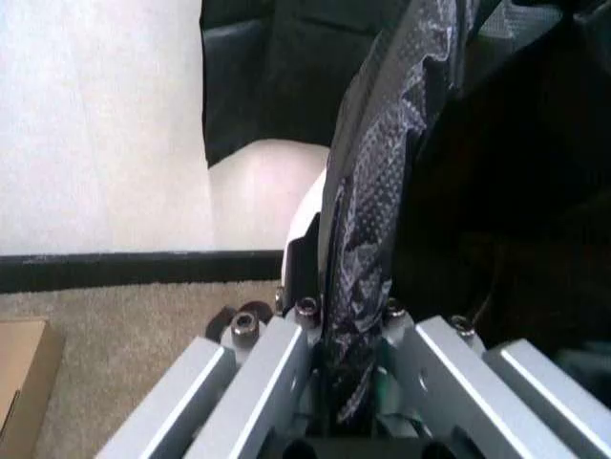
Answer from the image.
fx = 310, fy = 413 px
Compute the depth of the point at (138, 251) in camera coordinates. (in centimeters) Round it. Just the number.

46

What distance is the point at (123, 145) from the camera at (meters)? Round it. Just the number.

0.37

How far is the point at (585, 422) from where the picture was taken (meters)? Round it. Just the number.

0.06

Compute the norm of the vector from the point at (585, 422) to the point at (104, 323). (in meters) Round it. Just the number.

0.51

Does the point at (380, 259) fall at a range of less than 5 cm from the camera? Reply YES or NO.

NO.

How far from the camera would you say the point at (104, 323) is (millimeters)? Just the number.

439

